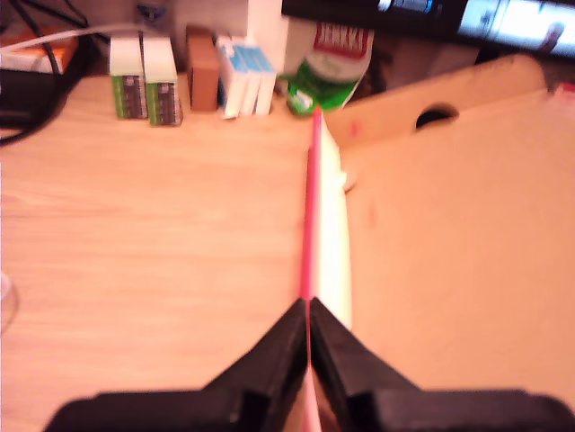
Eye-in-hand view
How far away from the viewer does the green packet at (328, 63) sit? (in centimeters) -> 55.1 centimeters
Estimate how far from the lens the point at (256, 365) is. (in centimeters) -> 8.9 centimeters
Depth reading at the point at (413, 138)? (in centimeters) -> 36.1 centimeters
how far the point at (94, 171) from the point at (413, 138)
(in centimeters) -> 28.7 centimeters
